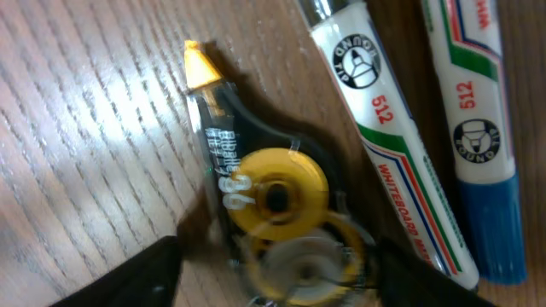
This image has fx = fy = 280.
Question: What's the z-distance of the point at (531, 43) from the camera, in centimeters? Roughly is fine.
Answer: 8 centimeters.

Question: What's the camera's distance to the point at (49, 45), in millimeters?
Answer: 79 millimeters.

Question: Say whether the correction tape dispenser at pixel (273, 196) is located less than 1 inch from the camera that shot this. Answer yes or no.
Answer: No.

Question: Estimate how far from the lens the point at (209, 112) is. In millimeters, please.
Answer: 79 millimeters.

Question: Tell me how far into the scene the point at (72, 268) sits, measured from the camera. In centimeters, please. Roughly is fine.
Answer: 10 centimeters.

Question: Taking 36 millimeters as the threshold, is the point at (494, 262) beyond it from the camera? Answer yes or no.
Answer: Yes.

